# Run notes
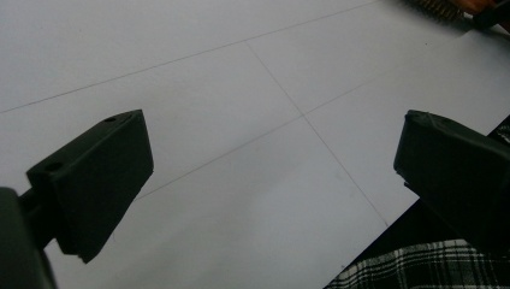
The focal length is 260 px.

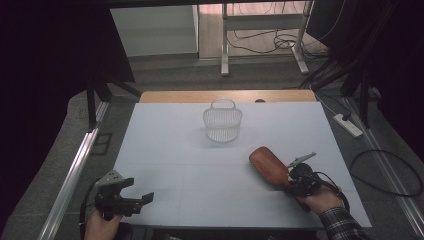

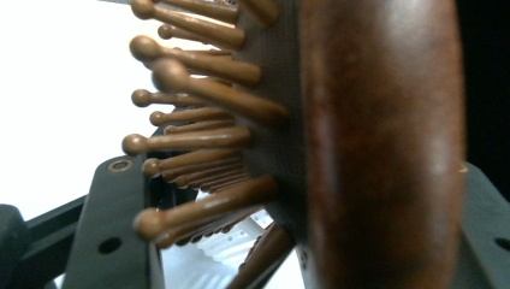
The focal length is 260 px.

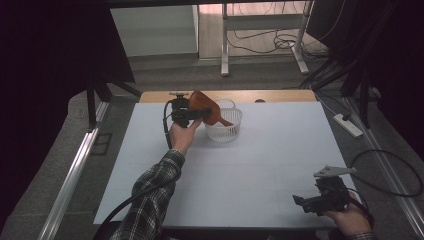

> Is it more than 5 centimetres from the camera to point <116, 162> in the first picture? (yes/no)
Yes.
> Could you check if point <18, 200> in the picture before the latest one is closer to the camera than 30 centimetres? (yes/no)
Yes.
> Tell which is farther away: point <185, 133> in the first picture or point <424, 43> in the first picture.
Point <424, 43> in the first picture.
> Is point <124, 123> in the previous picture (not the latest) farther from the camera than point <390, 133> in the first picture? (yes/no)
No.
